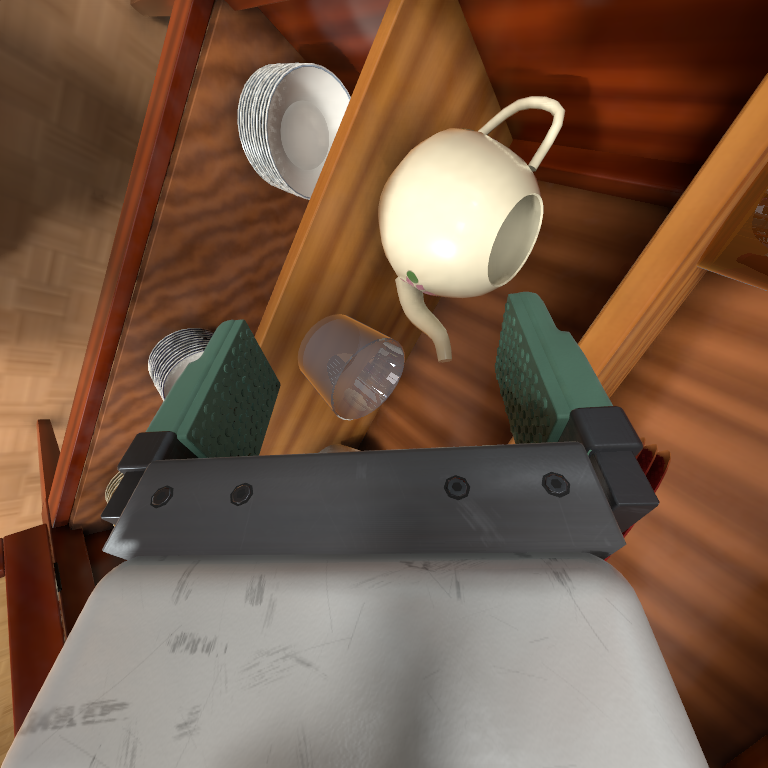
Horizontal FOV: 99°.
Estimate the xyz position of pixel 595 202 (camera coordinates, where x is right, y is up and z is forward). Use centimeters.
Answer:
(25.0, 21.5, 38.4)

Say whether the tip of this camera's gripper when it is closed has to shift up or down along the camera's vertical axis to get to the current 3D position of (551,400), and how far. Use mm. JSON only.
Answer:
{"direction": "down", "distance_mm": 20}

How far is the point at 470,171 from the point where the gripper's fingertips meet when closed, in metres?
0.20

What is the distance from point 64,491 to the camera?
0.60 metres

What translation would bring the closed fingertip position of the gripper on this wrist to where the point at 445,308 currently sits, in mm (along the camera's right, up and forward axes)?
(95, 98, 360)

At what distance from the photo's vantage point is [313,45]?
445 millimetres

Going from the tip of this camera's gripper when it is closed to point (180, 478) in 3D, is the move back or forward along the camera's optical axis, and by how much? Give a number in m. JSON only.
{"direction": "back", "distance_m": 0.060}

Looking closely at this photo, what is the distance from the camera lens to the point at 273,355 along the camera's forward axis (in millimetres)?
341

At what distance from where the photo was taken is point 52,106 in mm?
595

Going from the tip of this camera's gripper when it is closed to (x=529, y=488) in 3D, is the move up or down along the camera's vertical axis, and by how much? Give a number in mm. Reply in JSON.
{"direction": "down", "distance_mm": 35}

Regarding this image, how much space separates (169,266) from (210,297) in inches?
3.13

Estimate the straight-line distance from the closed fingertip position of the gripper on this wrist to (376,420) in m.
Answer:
0.43

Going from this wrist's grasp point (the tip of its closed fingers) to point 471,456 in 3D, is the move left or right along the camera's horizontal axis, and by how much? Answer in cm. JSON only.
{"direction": "right", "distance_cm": 2.0}

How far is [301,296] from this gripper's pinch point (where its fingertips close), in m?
0.22

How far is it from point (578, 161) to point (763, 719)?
1.842 feet

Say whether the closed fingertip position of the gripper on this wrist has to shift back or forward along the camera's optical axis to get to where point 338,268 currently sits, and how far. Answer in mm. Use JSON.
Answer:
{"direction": "forward", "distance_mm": 207}

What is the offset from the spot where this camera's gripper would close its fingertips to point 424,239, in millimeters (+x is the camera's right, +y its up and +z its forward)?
(36, 105, 140)

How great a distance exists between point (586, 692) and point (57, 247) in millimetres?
1031

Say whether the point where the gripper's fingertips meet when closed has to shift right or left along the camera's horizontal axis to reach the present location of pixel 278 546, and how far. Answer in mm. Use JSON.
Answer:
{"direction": "left", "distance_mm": 17}

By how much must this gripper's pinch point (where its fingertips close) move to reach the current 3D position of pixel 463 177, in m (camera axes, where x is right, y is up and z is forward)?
(0.063, 0.142, 0.117)
